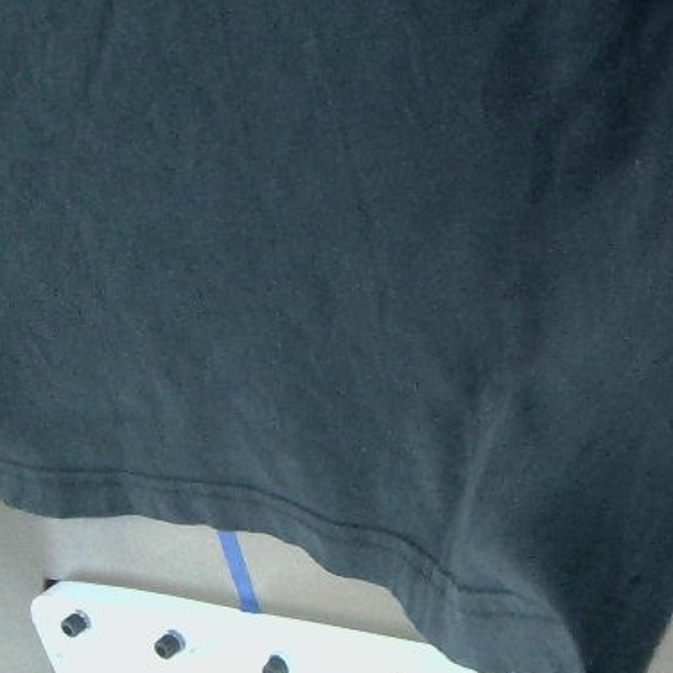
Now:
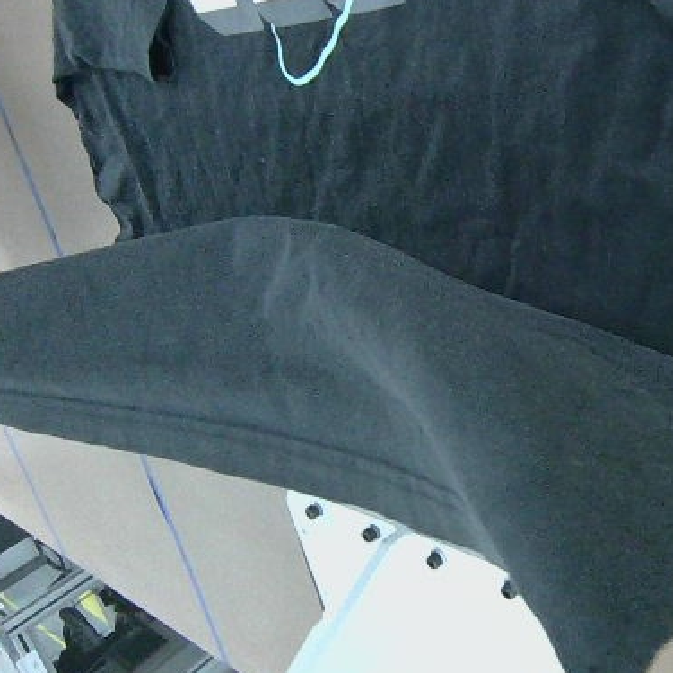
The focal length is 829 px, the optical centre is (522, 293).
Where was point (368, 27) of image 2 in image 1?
out of view
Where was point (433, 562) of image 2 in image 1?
out of view
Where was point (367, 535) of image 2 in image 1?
[162, 647]
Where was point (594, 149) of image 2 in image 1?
out of view
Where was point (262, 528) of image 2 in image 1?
out of view
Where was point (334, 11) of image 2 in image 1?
out of view
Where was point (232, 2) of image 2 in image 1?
out of view
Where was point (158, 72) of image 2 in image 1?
out of view
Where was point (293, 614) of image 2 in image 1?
out of view
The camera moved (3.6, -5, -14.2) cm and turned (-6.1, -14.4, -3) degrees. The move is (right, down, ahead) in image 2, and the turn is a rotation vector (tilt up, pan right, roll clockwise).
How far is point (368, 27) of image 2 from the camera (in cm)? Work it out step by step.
Same point in image 1: out of view, so can't triangulate
Depth ≈ 38.2 cm
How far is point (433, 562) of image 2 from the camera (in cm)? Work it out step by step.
Same point in image 1: out of view, so can't triangulate
Depth ≈ 51.7 cm
